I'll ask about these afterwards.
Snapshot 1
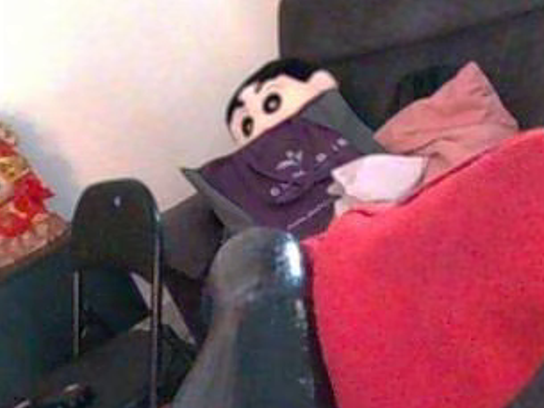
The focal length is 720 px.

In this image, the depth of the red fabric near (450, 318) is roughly 2.4 inches.
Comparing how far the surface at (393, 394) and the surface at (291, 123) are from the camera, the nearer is the surface at (393, 394).
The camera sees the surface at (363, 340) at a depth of 2.5 inches.
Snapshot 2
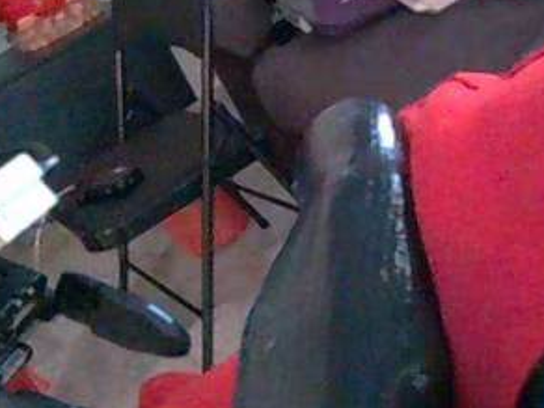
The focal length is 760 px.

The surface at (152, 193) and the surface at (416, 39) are 16.7 inches apart.
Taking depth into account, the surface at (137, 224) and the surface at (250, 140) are 8.0 inches apart.
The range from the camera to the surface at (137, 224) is 40.5 inches.
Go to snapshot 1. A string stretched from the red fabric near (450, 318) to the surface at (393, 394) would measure 0.3 inches.
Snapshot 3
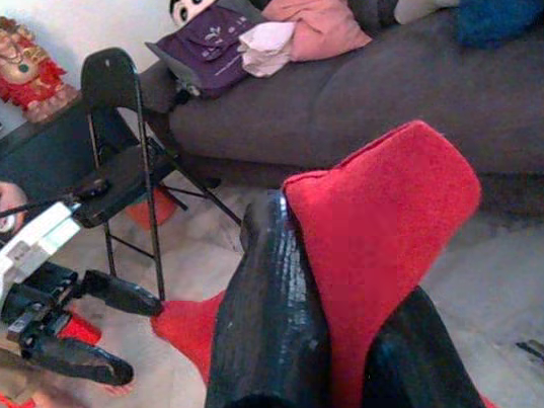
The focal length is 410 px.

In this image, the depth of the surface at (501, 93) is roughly 25.0 inches.
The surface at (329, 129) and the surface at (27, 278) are 26.2 inches apart.
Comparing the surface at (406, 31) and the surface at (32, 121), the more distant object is the surface at (32, 121).
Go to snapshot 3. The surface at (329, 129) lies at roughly 33.5 inches from the camera.
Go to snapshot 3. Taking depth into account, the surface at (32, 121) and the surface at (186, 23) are 27.7 inches apart.
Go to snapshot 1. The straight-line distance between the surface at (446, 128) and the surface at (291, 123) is 11.9 inches.
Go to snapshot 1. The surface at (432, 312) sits 2.4 inches from the camera.
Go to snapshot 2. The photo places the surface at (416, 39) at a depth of 39.6 inches.
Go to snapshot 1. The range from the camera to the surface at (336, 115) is 49.0 inches.
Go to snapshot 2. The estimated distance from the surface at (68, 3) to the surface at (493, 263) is 63.9 inches.
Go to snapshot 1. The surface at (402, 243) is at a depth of 2.6 inches.
